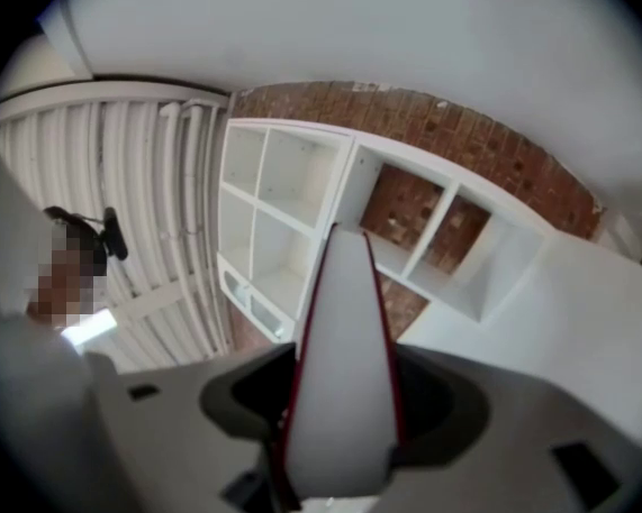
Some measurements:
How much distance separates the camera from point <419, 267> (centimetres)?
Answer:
About 46.7 cm
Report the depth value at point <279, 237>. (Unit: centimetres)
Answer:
About 80.4 cm
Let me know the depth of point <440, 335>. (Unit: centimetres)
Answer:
About 53.3 cm
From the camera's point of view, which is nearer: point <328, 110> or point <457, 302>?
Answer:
Point <457, 302>
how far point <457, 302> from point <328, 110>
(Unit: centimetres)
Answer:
About 89.5 cm
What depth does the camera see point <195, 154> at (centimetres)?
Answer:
About 96.7 cm
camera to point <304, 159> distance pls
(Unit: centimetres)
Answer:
About 66.1 cm
